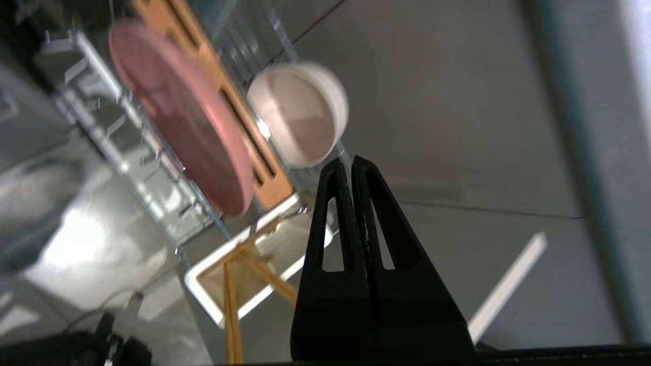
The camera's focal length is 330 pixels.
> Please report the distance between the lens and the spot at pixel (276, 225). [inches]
15.7 in.
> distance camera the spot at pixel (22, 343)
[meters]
0.726 m.
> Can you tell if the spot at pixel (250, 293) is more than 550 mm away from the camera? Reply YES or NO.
NO.
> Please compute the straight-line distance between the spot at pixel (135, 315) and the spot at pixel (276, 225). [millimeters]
643 mm.
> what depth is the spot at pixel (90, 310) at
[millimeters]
779 mm.
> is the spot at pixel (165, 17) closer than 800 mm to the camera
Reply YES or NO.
YES.
